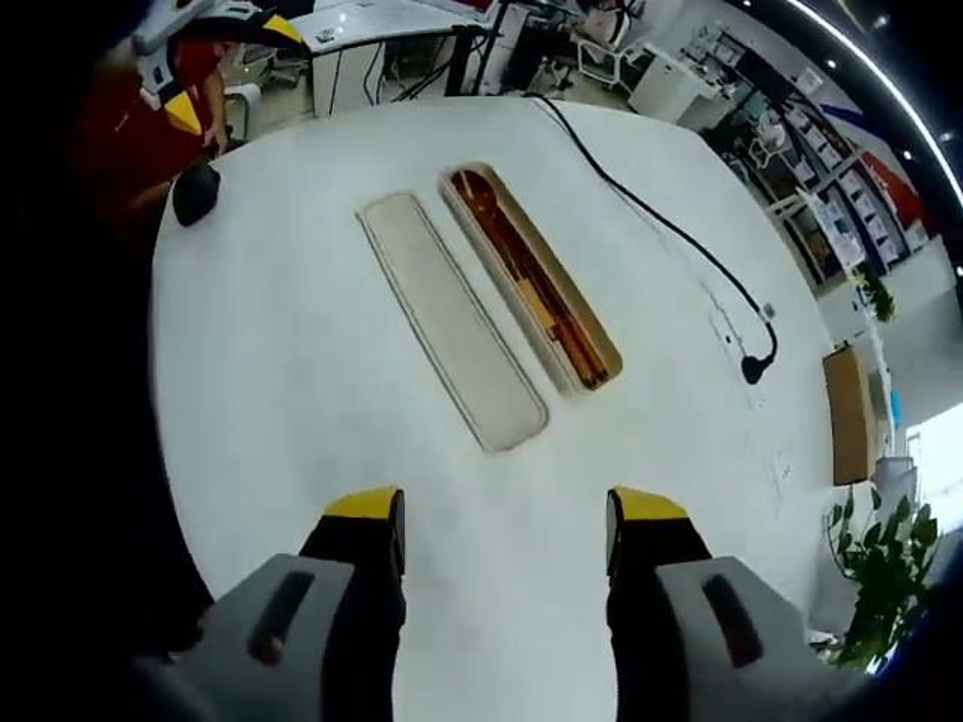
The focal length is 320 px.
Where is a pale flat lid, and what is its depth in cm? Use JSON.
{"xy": [449, 319], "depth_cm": 23.4}
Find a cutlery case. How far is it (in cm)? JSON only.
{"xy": [530, 279], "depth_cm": 25.3}
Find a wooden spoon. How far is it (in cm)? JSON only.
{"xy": [479, 203], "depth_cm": 26.3}
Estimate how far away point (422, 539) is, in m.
0.176
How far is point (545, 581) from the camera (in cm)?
18.2
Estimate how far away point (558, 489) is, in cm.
21.1
